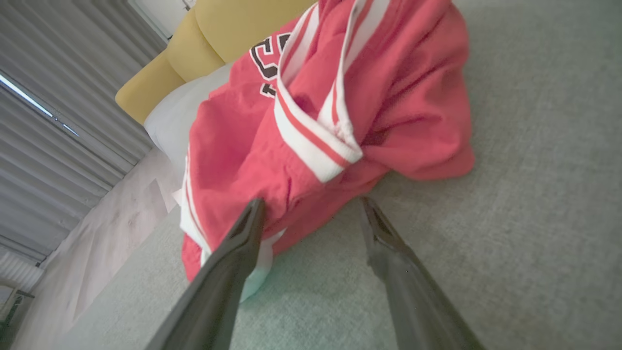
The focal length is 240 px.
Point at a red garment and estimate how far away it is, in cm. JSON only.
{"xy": [340, 110], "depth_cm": 9.0}
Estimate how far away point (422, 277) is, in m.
0.065
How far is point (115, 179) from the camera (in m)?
2.937
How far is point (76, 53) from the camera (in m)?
2.453
